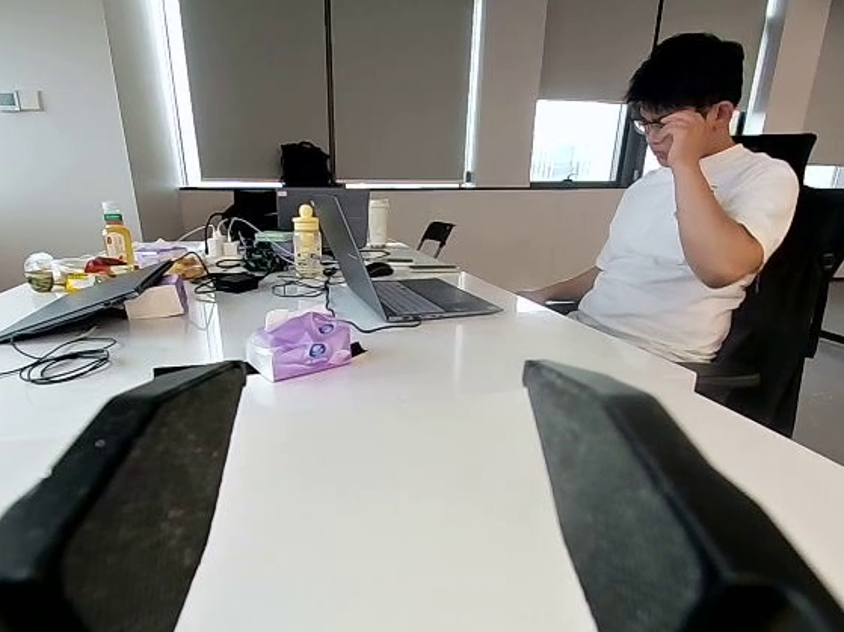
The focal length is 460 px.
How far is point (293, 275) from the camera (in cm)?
125.8
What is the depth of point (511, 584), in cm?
29.6
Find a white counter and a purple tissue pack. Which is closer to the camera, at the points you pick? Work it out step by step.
White counter: at (381, 578), depth ≈ 30.0 cm
Purple tissue pack: at (299, 344), depth ≈ 60.1 cm
Comparison: 30.0 < 60.1
Answer: white counter
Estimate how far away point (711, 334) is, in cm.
101.6
